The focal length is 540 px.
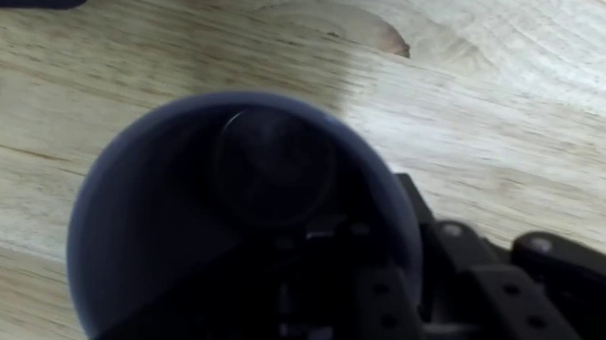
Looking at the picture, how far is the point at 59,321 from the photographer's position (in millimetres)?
294

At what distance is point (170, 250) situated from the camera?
19.3cm

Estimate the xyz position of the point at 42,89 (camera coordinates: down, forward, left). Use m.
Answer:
(-0.039, 0.256, 0.127)

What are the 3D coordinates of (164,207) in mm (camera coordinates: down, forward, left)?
(14, 198, 51)

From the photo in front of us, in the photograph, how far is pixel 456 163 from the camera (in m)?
0.271

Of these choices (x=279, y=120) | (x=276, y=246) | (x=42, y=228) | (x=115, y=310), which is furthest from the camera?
(x=42, y=228)

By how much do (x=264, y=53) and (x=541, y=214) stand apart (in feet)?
0.529

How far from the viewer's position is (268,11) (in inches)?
9.72

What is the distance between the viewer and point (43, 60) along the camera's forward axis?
0.825 ft

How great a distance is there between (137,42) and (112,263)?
0.133 metres

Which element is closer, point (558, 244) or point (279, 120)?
point (558, 244)

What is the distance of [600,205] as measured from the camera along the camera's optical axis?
280mm

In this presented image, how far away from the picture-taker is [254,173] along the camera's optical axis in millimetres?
251

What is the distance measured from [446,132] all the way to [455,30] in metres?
0.049

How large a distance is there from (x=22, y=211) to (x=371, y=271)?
0.231m

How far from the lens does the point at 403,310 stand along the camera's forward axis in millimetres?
95

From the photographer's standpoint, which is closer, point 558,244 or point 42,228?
point 558,244

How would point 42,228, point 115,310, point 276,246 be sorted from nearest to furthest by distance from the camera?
point 276,246 < point 115,310 < point 42,228

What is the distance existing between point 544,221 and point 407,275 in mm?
181

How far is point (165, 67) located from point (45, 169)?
0.082 metres

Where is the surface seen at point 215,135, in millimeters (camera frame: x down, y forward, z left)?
(-16, 246, 41)

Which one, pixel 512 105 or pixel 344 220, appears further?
pixel 512 105

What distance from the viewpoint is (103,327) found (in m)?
0.138
